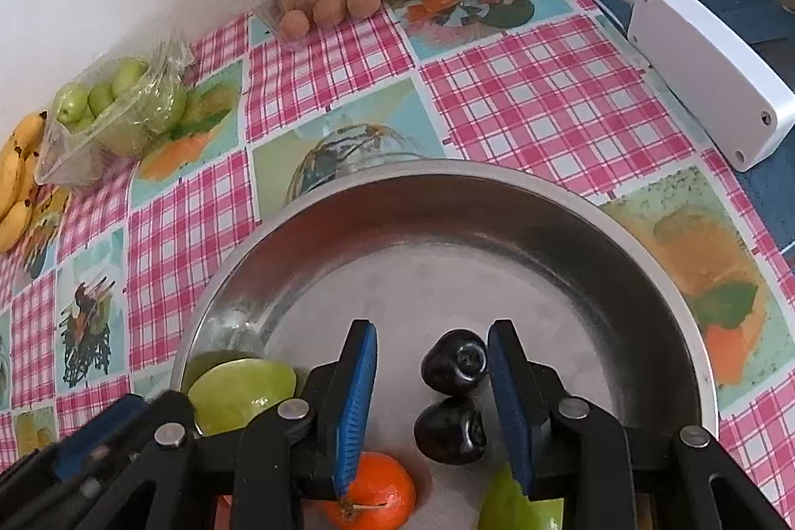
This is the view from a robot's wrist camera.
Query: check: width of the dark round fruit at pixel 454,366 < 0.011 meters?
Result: no
